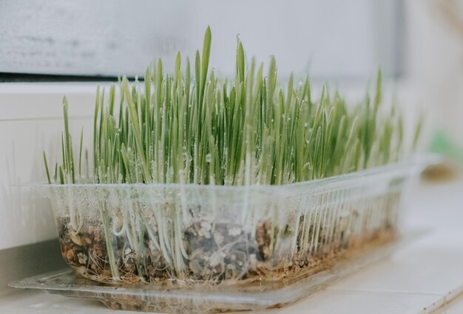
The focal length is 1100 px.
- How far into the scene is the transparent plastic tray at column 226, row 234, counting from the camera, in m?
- 0.458 m
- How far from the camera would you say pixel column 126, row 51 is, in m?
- 0.633 m
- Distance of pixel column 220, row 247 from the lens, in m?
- 0.460 m
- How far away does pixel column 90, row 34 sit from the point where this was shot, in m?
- 0.599 m
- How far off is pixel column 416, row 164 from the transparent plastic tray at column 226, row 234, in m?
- 0.202 m
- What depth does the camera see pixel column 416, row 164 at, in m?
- 0.627 m
